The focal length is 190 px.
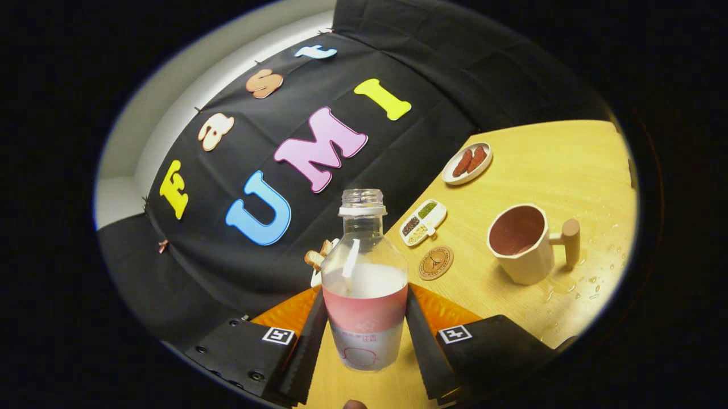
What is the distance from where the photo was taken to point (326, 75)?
72.6 cm

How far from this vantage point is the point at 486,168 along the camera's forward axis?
0.508 m

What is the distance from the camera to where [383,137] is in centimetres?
79.8

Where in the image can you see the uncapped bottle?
(364, 284)

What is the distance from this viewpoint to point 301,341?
0.213 ft

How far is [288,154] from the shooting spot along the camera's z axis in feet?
2.410

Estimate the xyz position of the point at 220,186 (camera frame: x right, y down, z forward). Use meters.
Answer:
(-0.729, -0.142, 0.688)

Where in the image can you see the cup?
(520,243)

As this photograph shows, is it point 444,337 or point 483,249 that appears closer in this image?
point 444,337

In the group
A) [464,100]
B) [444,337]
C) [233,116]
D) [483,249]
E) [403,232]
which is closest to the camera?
[444,337]

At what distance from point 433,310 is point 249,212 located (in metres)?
0.861

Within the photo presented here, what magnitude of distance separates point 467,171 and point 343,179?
500mm

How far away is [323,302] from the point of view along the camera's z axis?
11.7 cm

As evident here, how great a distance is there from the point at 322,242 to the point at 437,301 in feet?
2.393

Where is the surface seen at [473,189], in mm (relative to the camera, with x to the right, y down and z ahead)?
(309, -77, 492)

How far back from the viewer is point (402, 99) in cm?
80.1

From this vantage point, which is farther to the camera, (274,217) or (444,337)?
(274,217)

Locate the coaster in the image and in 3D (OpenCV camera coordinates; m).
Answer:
[435, 263], at (0.146, 0.131, 0.383)

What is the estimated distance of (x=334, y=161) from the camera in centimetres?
77.0

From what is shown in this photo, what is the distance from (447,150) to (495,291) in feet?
2.763
